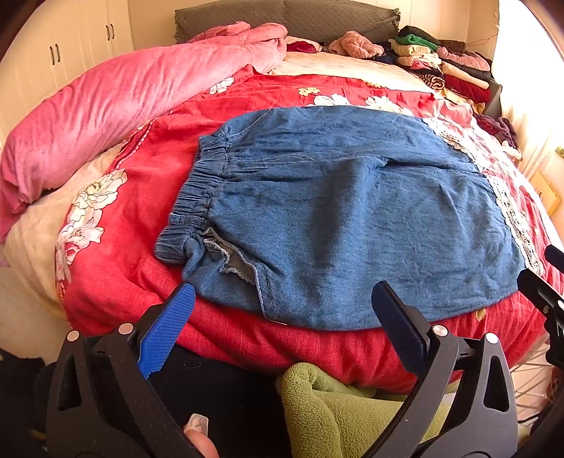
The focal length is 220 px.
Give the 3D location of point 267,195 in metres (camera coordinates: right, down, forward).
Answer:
(-0.013, -0.028, 0.202)

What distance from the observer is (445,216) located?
19.2cm

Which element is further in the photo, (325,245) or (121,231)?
(121,231)

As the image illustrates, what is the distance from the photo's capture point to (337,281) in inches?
5.87

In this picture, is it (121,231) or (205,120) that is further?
(205,120)

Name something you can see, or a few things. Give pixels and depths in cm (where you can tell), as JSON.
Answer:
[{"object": "green fleece", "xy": [345, 412]}, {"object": "grey headboard", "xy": [289, 17]}, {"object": "red floral quilt", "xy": [148, 197], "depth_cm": 21.8}, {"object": "rolled pink blanket", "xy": [123, 105], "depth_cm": 30.3}]

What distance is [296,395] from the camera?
0.322 ft

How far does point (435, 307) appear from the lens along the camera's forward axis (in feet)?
0.462

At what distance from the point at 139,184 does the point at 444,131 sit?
23.65 inches

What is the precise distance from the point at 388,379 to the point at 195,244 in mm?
203

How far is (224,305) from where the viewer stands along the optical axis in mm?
142

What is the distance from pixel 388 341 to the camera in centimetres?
14.3

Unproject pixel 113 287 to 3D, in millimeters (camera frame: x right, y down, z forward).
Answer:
(-134, 50, 130)

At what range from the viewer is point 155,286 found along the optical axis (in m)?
0.145

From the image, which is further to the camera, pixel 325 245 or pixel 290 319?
pixel 325 245

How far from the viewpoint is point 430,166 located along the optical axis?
0.830 feet

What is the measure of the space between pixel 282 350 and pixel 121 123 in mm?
485

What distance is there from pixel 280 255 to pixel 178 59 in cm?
54.5
